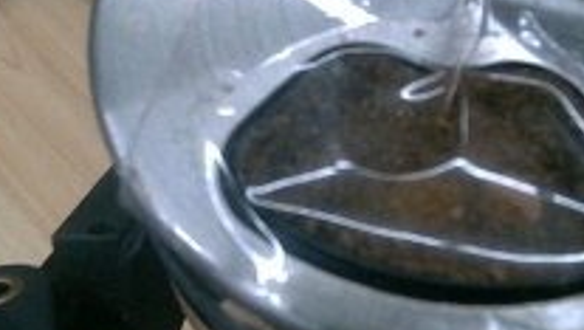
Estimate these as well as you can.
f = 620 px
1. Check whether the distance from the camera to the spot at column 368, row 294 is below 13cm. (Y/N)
Y
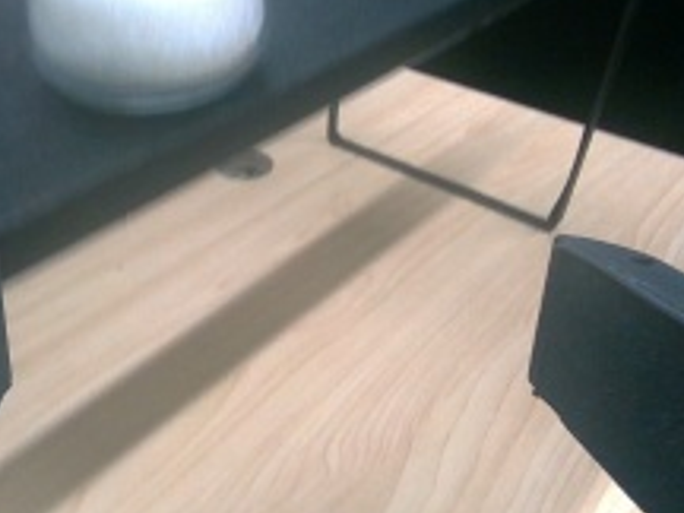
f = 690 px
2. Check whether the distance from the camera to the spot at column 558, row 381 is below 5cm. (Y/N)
N
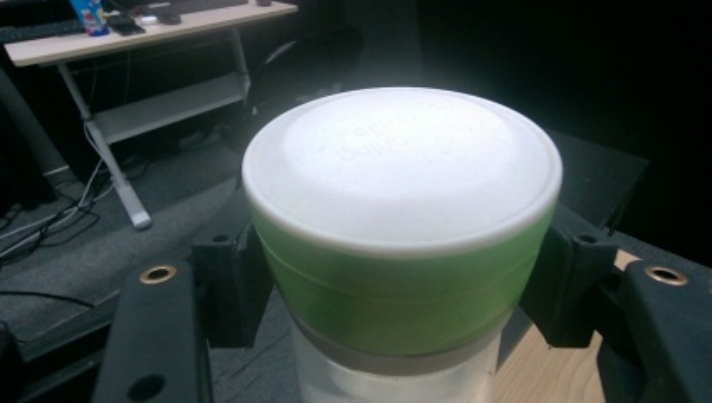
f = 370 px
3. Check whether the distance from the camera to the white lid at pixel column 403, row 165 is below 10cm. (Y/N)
Y
